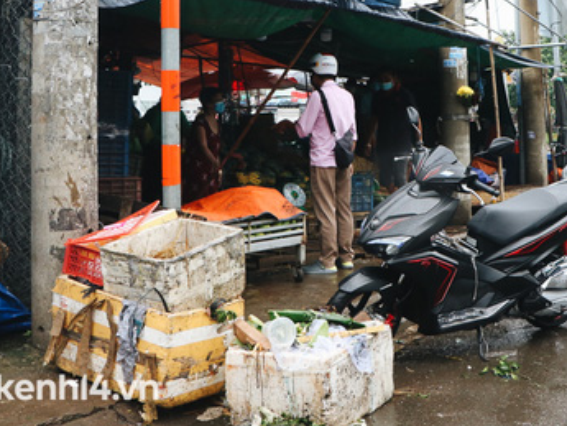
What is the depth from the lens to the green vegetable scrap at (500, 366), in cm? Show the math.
Edges: (482, 368), (518, 377)
Real size across the view ~ 20.7 cm
Size in pixels = sqrt((518 - 482)**2 + (377 - 368)**2) = 37 px
Focal length ~ 710 px
Depth = focal length * real size / size in pixels = 710 * 20.7 / 37 = 397.2 cm
